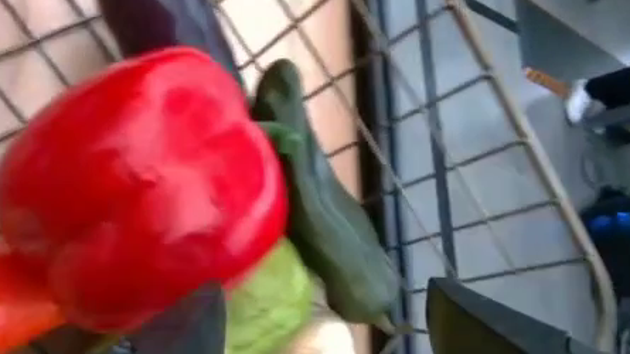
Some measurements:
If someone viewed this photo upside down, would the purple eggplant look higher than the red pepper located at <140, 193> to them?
no
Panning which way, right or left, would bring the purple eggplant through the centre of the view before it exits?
left
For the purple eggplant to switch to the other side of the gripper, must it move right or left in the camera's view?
right
